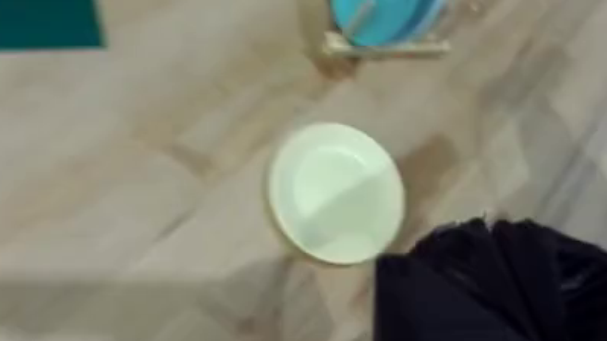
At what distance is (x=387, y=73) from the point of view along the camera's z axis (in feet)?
1.64

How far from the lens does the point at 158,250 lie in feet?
1.24

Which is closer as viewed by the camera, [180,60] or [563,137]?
[180,60]

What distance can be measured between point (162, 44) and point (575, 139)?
42.1 centimetres

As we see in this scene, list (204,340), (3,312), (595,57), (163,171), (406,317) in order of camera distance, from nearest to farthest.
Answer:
(406,317), (3,312), (204,340), (163,171), (595,57)

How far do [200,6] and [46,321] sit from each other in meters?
0.26

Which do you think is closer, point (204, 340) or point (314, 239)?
point (204, 340)

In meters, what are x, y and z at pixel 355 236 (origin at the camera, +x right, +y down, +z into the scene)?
(0.041, 0.052, 0.428)

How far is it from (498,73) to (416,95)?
0.11 m

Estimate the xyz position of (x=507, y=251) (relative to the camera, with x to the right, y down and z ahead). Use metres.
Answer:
(0.064, 0.026, 0.167)

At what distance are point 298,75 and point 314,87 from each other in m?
0.02

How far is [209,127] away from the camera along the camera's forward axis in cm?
42.2

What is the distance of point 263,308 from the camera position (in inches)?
15.32

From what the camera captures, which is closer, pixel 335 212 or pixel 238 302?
pixel 238 302

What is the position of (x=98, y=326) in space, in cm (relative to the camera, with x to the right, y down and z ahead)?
(-12.4, 9.5, 35.0)

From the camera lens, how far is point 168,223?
0.39 meters

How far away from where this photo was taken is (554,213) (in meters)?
0.52

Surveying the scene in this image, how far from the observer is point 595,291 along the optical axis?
0.15m

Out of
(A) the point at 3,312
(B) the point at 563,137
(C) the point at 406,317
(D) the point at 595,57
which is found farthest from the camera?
(D) the point at 595,57

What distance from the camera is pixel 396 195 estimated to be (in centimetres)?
45.2

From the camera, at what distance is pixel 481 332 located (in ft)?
0.43

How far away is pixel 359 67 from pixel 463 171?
0.13m

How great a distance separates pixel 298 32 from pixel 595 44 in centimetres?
38.2
